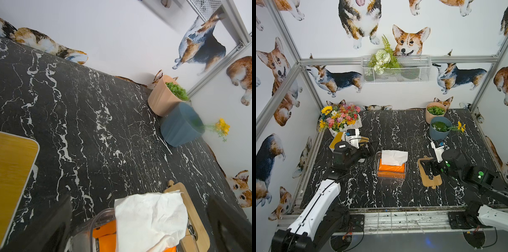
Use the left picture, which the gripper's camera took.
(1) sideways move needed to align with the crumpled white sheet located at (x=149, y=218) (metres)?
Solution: Right: 0.012 m.
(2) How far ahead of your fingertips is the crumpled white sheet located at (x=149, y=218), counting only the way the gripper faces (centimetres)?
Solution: 6.6 cm.
